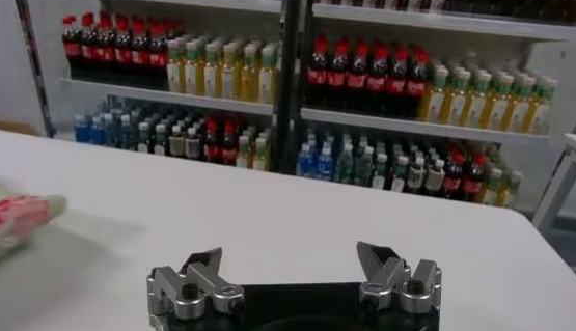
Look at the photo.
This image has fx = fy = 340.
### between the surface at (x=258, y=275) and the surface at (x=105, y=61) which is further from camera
The surface at (x=105, y=61)

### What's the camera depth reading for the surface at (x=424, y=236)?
About 49.3 centimeters

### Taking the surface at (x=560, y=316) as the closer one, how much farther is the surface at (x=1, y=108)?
About 179.5 centimeters

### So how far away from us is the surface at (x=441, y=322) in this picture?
About 35.9 centimeters

